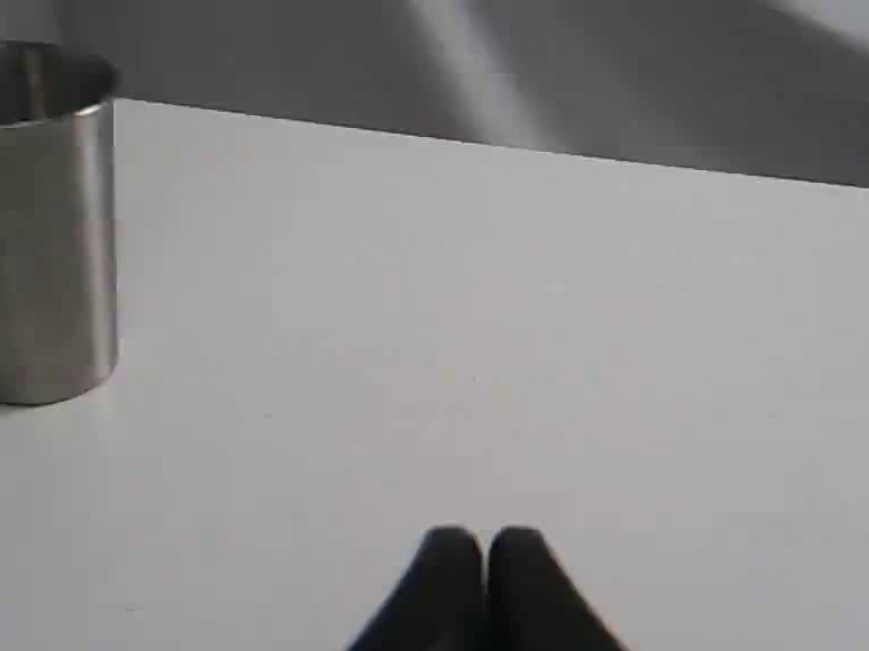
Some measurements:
Figure out whether the cup near (0,216) lies left or right of the hand. Reply in plain English.

Left, no doubt.

Compute the distance along the gripper's forward axis from the finger tips to the cup near (0,216). (Unit: cm) Reply in plain English.

23.9 cm forward.

